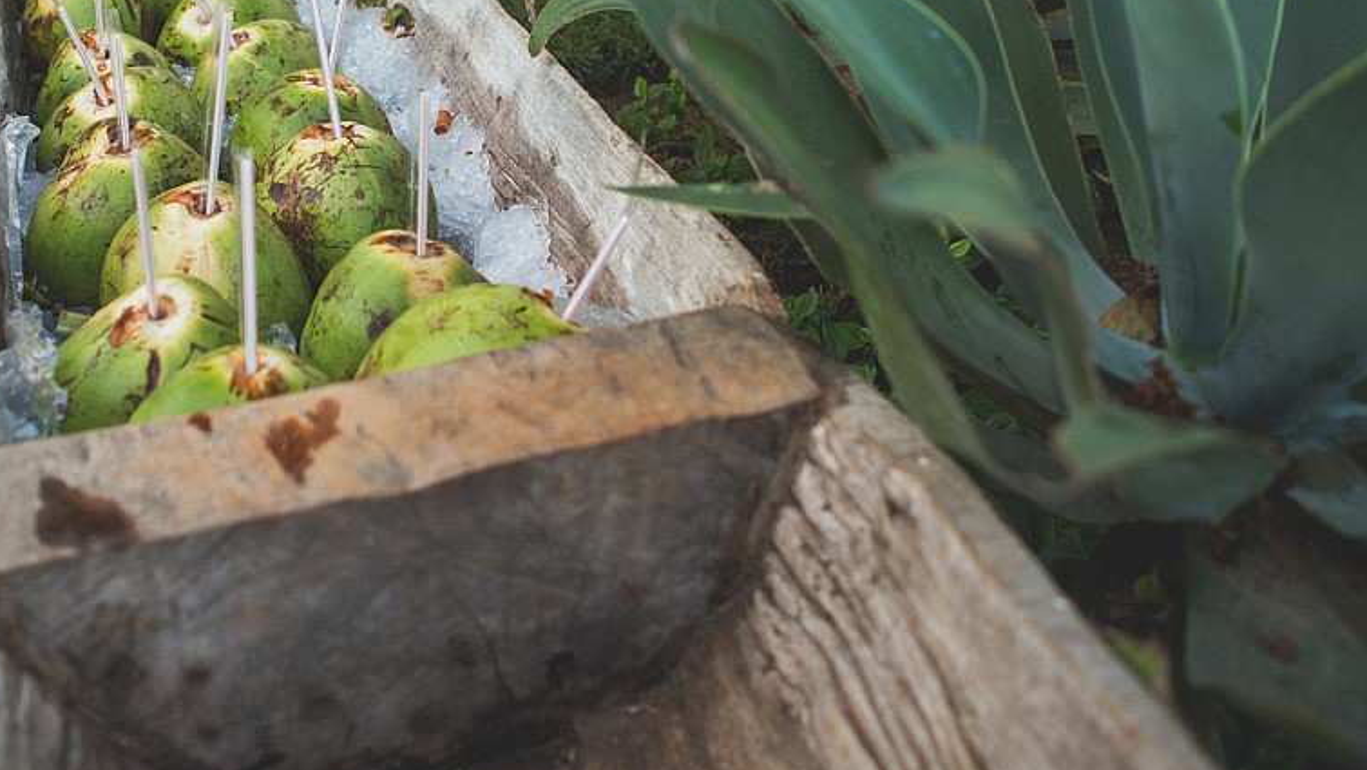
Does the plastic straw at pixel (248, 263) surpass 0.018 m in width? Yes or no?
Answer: no
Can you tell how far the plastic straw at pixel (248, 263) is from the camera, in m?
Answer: 1.34 m
